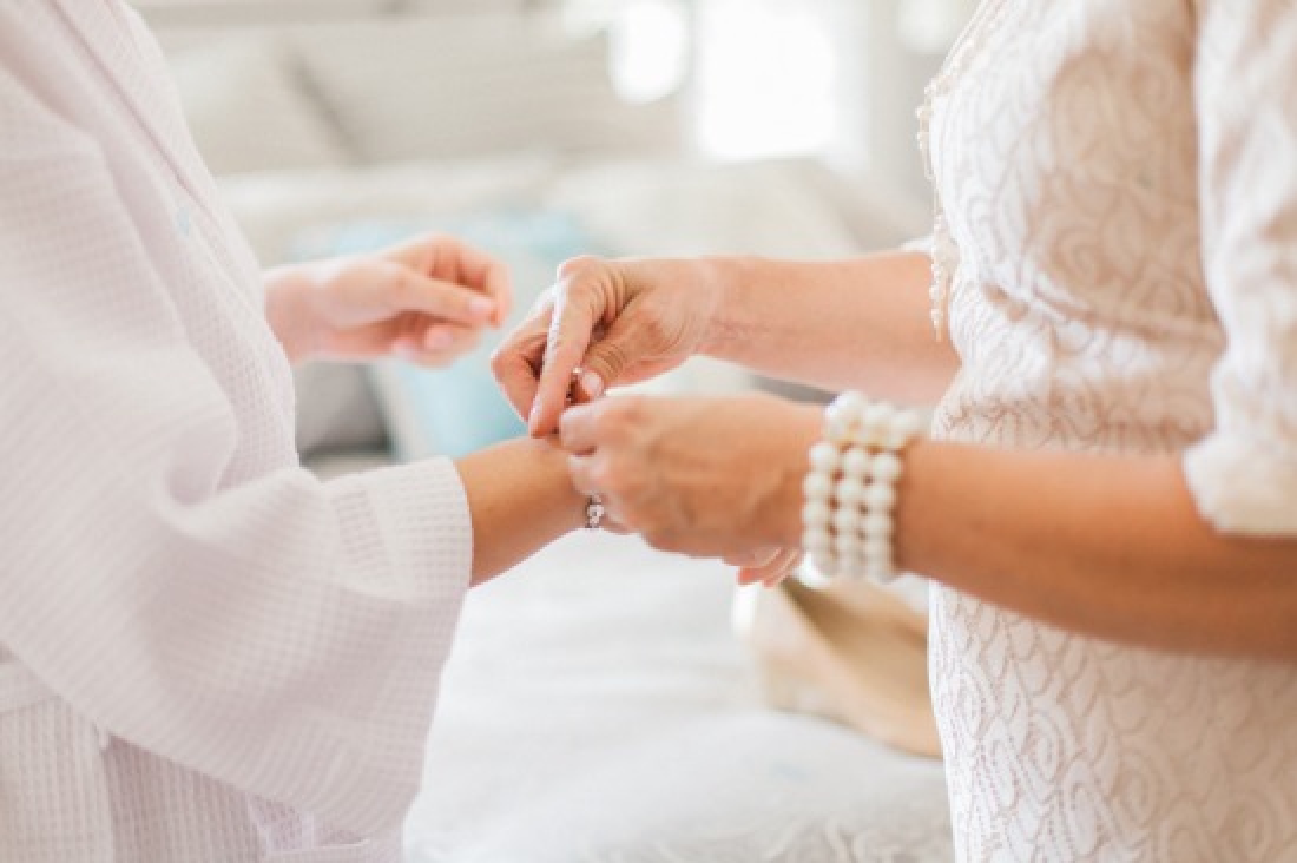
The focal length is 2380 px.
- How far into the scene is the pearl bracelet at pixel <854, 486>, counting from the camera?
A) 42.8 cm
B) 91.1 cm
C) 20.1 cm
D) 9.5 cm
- B
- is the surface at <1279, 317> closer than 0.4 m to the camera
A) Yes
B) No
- B
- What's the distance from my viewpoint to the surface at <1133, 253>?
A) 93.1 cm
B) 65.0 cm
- A
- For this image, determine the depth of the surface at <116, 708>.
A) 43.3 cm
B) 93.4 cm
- B
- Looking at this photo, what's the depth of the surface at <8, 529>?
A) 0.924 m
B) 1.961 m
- A
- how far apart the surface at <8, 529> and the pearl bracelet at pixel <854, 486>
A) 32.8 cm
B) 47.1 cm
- A
